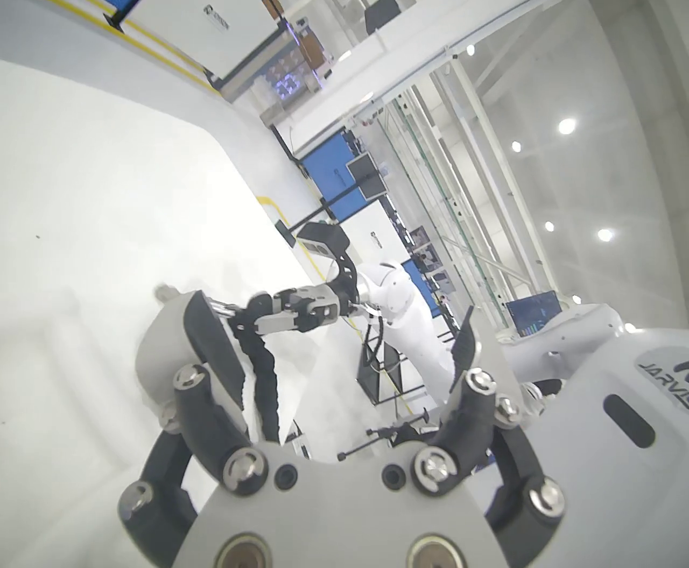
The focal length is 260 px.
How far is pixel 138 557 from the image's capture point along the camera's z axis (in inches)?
6.73

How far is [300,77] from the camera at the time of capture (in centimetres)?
322.3

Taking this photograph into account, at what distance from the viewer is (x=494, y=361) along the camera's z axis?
0.09m

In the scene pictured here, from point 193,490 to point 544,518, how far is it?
29.4cm

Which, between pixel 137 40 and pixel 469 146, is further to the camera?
pixel 469 146

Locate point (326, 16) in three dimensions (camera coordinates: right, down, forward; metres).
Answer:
(-0.189, -3.960, 3.418)

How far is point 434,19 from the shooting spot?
9.680 feet

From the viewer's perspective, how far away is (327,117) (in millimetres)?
3595

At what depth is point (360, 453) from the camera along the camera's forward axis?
185.7 cm

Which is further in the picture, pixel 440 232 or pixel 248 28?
pixel 440 232

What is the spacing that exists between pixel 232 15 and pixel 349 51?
174.7 centimetres

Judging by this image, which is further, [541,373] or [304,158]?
[304,158]

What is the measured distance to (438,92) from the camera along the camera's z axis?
384.9 cm

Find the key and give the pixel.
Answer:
(163,293)

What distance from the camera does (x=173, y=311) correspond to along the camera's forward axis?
0.325ft

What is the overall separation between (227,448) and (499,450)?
81 millimetres

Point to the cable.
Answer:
(266,376)

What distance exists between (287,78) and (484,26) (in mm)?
2510

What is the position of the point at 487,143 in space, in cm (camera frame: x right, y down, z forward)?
(219.4, -222.6, 368.3)
